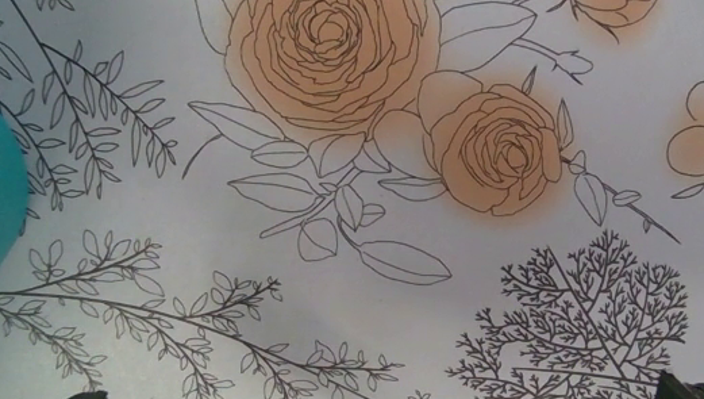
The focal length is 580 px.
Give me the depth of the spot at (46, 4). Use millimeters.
115 millimeters
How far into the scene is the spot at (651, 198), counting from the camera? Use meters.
0.121 meters
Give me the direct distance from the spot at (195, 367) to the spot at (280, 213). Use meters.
0.039 meters
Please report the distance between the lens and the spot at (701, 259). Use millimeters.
123 millimeters
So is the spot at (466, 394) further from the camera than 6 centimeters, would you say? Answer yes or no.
yes
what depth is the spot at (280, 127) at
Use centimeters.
11.9 centimeters
